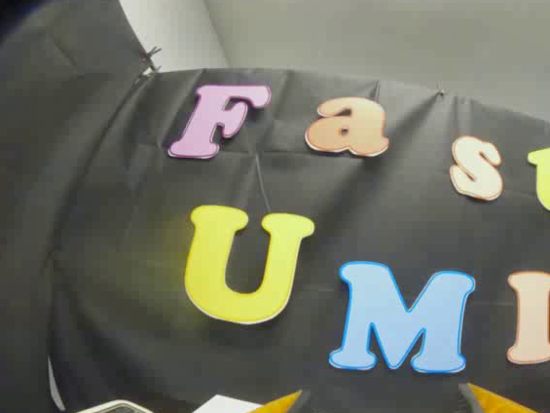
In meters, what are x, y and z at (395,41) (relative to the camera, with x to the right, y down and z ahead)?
(0.701, -1.359, 1.802)

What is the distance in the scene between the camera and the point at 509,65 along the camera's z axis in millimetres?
1439

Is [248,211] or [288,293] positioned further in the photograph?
[248,211]

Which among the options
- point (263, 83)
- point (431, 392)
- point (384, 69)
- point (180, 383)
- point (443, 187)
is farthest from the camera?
point (384, 69)

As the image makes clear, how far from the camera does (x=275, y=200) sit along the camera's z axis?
878 millimetres

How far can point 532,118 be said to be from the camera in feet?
2.875

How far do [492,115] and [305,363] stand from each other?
113.2 cm

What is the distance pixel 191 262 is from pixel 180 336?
22.5cm

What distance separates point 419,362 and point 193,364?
23.38 inches

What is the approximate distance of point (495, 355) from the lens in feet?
1.863

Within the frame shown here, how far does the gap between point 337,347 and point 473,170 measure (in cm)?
71.8

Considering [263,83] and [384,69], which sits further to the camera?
[384,69]

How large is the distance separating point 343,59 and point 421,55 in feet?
1.885

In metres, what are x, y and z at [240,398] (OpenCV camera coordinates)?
(-0.132, 0.538, 0.662)

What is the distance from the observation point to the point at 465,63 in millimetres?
1631

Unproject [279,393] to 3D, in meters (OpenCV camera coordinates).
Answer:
(-0.026, 0.516, 0.655)

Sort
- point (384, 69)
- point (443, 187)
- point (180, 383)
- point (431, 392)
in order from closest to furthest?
1. point (431, 392)
2. point (180, 383)
3. point (443, 187)
4. point (384, 69)

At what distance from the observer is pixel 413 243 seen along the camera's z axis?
2.489 ft

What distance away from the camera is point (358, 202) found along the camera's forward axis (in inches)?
32.93

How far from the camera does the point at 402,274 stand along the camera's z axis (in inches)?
28.69

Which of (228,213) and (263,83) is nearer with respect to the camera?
(228,213)

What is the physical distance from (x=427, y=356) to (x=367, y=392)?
0.188m

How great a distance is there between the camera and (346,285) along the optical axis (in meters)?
0.745
